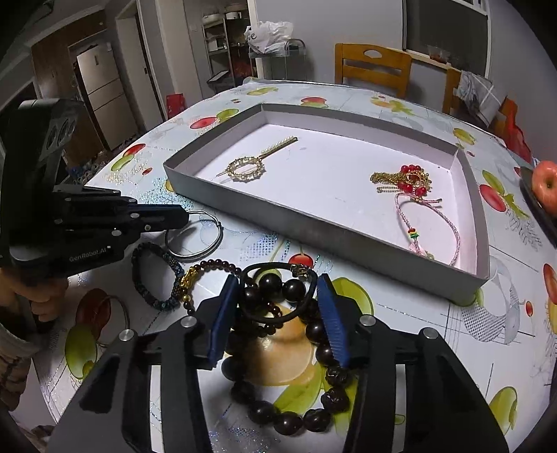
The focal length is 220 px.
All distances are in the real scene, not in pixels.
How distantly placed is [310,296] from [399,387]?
0.275 feet

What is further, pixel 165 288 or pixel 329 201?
pixel 329 201

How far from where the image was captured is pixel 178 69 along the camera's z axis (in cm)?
166.3

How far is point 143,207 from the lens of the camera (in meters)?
0.146

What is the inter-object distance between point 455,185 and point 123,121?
3744 millimetres

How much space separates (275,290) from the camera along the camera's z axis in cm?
12.9

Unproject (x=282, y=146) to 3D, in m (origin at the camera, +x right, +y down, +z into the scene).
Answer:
(0.005, -0.099, 0.257)

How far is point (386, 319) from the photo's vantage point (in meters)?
0.117

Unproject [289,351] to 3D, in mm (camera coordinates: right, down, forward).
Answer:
(7, 72, 111)

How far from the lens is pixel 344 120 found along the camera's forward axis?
25.2cm

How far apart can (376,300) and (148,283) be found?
0.170 m

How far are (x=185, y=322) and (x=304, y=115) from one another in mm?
292

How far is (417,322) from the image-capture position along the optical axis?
111mm

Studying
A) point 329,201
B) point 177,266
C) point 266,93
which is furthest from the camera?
point 266,93

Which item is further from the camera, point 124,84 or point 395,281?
point 124,84

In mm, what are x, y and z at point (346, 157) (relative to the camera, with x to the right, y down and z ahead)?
(79, -79, 233)

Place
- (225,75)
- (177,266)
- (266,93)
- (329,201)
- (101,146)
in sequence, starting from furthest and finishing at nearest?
(101,146) → (225,75) → (266,93) → (329,201) → (177,266)

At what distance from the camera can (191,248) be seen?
0.550 feet

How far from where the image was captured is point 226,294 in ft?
0.311

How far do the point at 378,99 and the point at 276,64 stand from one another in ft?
3.699

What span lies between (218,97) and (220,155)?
350 mm

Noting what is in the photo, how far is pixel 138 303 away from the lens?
0.135 meters

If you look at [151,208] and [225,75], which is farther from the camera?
[225,75]
